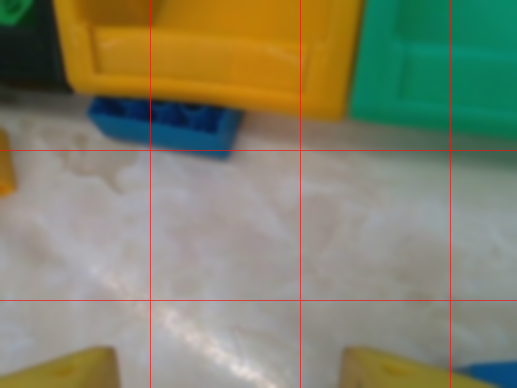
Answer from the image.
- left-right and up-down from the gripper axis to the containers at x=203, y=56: left by 9 millimeters, up by 48 millimeters
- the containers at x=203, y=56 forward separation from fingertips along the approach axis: 113 millimeters
